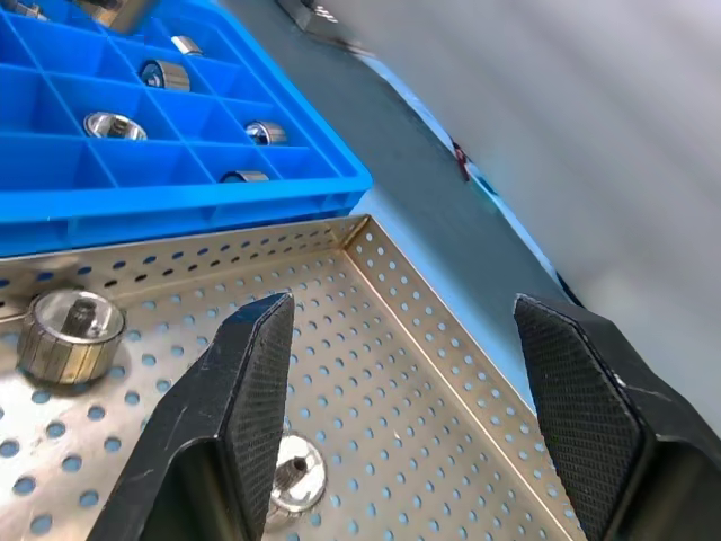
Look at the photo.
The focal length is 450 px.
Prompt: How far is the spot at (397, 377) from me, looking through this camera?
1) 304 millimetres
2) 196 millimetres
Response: 1)

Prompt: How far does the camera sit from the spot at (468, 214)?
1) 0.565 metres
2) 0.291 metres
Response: 1)

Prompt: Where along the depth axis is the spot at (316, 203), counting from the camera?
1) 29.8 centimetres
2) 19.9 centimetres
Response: 1)

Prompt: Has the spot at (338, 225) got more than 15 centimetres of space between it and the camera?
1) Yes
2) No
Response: 1)

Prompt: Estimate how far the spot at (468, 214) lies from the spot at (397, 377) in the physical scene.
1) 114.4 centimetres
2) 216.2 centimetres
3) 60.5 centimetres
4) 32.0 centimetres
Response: 4)

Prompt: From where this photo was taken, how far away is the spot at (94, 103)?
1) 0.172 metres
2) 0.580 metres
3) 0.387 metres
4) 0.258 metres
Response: 4)

